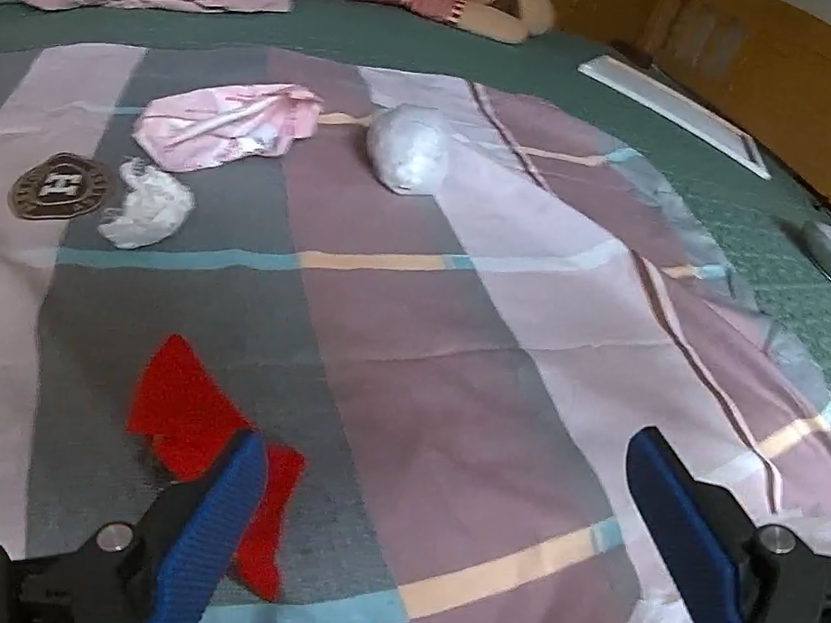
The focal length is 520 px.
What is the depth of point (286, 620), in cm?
15.7
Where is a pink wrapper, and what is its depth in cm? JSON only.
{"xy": [227, 128], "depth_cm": 33.6}
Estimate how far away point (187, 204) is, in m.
0.290
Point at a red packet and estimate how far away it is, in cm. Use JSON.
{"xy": [189, 404], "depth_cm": 16.8}
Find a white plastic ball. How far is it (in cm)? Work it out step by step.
Location: (411, 149)
Edge pixels: (366, 150), (449, 150)
Size in pixels = 449 - 366 = 83 px
Physical size ≈ 6.5 cm
Distance = focal length · physical size / size in pixels = 520 · 6.5 / 83 = 40.7 cm
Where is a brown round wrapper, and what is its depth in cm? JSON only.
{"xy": [59, 187], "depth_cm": 27.7}
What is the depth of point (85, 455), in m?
0.171
